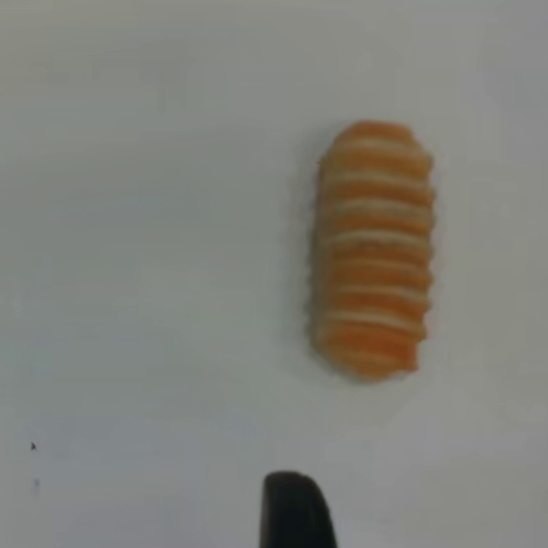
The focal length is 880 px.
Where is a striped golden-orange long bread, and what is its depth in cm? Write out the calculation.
Pixel: (374, 248)
Endpoints: (368, 382), (375, 121)
Apparent span = √((375 - 368)² + (382 - 121)²) = 261 px
Real span ≈ 15.1 cm
Depth = focal length × real span / apparent span = 880 × 15.1 / 261 = 50.9 cm
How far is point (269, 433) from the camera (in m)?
0.483
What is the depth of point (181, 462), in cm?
48.1
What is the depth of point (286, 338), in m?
0.498
